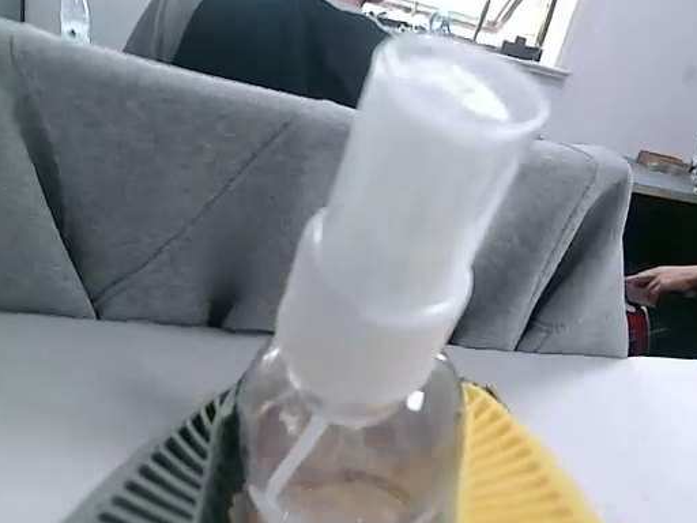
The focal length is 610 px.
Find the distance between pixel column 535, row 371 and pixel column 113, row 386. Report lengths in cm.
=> approx 33 cm
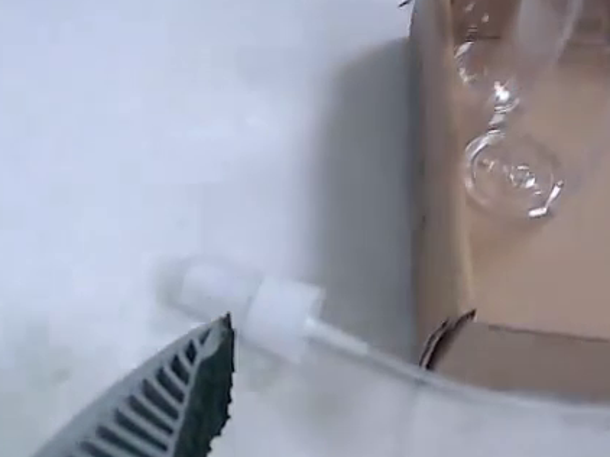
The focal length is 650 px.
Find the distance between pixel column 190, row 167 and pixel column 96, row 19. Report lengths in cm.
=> approx 9 cm
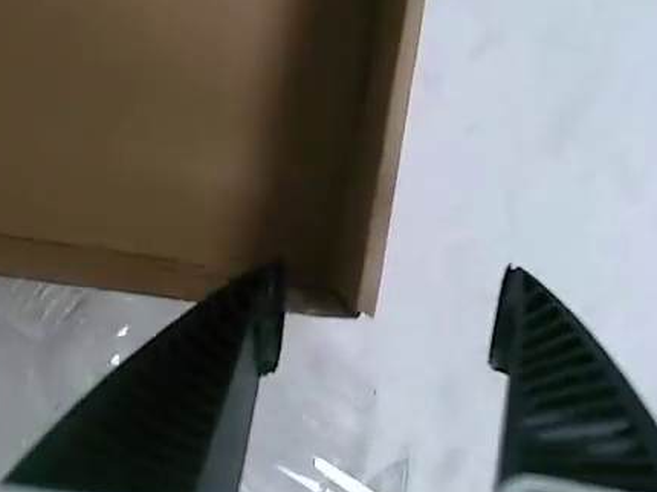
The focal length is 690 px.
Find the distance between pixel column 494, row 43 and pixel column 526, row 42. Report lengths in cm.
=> approx 1 cm
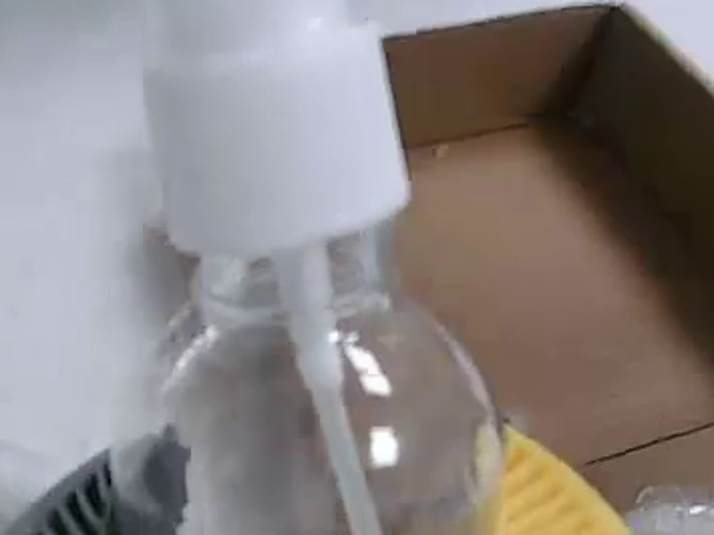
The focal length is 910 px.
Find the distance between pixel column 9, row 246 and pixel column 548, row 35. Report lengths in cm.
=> approx 19 cm
